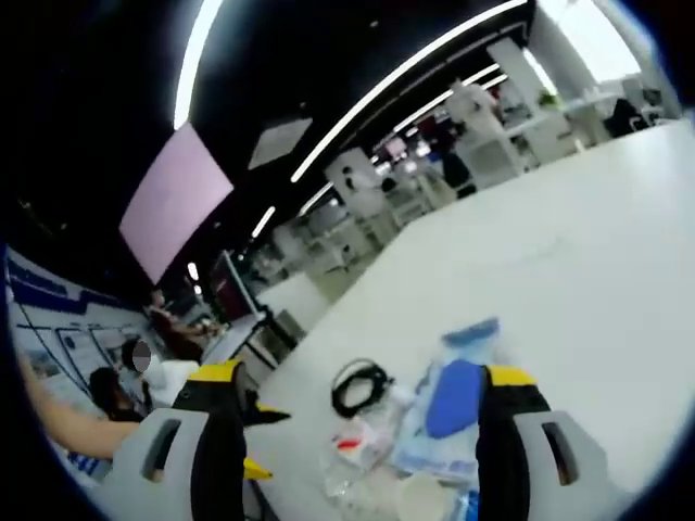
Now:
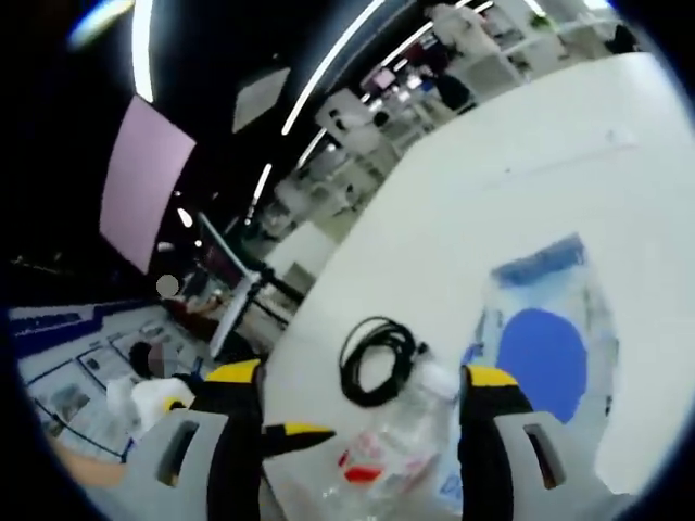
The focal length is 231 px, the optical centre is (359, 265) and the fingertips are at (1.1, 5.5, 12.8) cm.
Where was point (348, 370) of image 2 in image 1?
[338, 393]
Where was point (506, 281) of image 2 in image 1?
[450, 342]
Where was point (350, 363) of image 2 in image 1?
[340, 388]
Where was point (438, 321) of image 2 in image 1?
[404, 365]
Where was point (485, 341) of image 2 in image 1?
[431, 377]
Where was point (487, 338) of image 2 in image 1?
[431, 376]
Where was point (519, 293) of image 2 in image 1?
[455, 351]
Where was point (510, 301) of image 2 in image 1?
[449, 355]
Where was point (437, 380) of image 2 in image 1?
[399, 396]
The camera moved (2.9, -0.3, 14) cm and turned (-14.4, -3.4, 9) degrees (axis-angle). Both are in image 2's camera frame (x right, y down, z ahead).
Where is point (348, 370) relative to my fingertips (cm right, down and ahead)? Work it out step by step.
Same point in image 1: (338, 393)
Lens distortion: too large to triangulate
Depth ≈ 27.1 cm
Right of the camera ≈ -1.4 cm
Down from the camera ≈ 13.4 cm
Offset = (right, down, depth) - fingertips = (-1.4, 13.4, 27.1) - (1.1, 5.5, 12.8) = (-2.5, 7.9, 14.3) cm
Between the fingers? no
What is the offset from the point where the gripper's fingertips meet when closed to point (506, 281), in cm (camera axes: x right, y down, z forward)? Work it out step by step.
Same point in image 1: (450, 342)
Lens distortion: too large to triangulate
Depth ≈ 17.8 cm
Right of the camera ≈ 13.3 cm
Down from the camera ≈ 1.5 cm
Offset = (right, down, depth) - fingertips = (13.3, 1.5, 17.8) - (1.1, 5.5, 12.8) = (12.2, -4.0, 5.0) cm
Between the fingers? no
